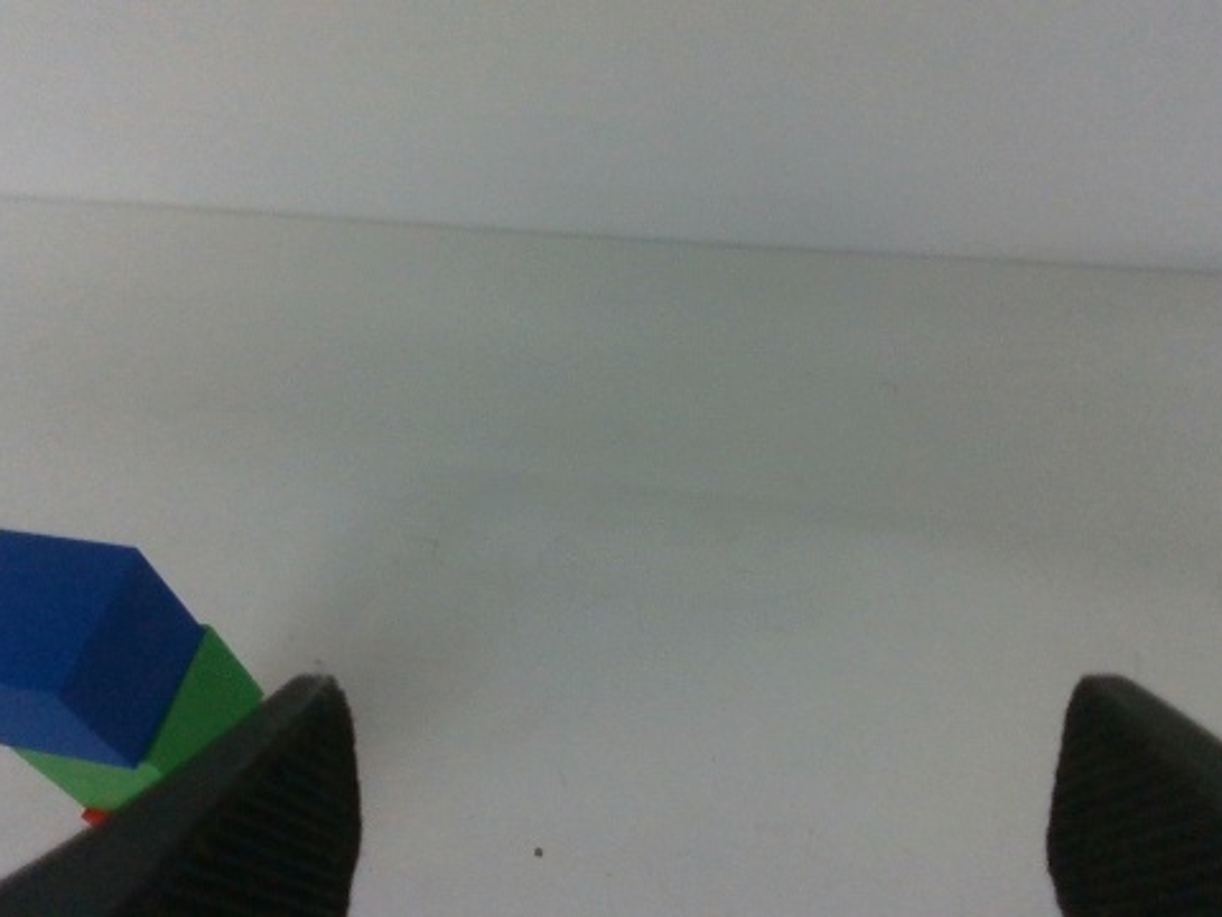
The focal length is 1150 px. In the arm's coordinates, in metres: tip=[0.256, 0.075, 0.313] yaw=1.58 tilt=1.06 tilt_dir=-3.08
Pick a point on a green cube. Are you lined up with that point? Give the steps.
Green cube: at (217, 696)
Spot straight below the gripper: below the image
Offset right in the image ≈ -0.177 m
Offset up in the image ≈ 0.141 m
Image right, in the arm's axes = (cos(yaw), sin(yaw)) = (cos(1.58), sin(1.58)) = (-0.009, 1.000)
Image up, in the arm's axes = (-sin(yaw), cos(yaw)) = (-1.000, -0.009)
Move = offset right × image right + offset up × image up = -0.177 × (-0.009, 1.000) + 0.141 × (-1.000, -0.009) = (-0.139, -0.178) m
New position = tip + move = (0.256, 0.075) + (-0.139, -0.178) = (0.117, -0.103) m
Length of the move = √((-0.139)² + (-0.178)²) = 0.226 m
Lined up (within 0.02 m)? 0.226 ≥ 0.02, so no
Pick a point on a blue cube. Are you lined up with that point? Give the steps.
Blue cube: at (64, 638)
Spot straight below the gripper: below the image
Offset right in the image ≈ -0.192 m
Offset up in the image ≈ 0.124 m
Image right, in the arm's axes = (cos(yaw), sin(yaw)) = (cos(1.58), sin(1.58)) = (-0.009, 1.000)
Image up, in the arm's axes = (-sin(yaw), cos(yaw)) = (-1.000, -0.009)
Move = offset right × image right + offset up × image up = -0.192 × (-0.009, 1.000) + 0.124 × (-1.000, -0.009) = (-0.122, -0.193) m
New position = tip + move = (0.256, 0.075) + (-0.122, -0.193) = (0.134, -0.118) m
Length of the move = √((-0.122)² + (-0.193)²) = 0.228 m
Lined up (within 0.02 m)? 0.228 ≥ 0.02, so no
